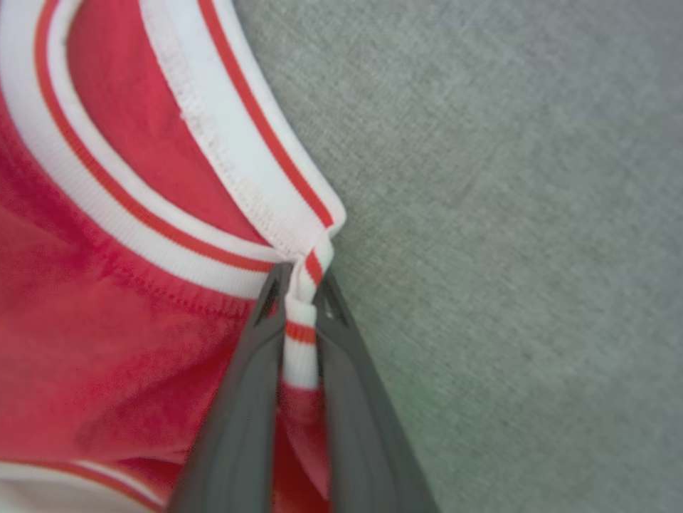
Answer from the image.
distance camera the garment near 20,236
[mm] No need to be exact.

79mm

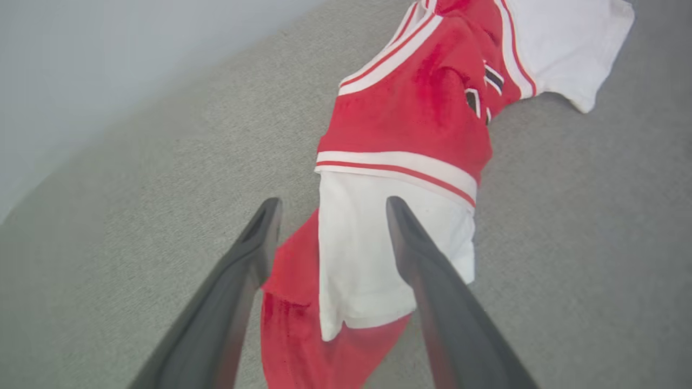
distance camera the spot at pixel 569,341
[mm] No need to be exact.

180mm

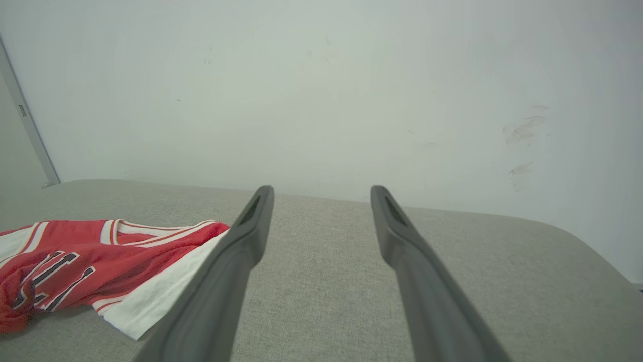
distance camera the garment near 100,256
[mm] No need to be exact.

266mm

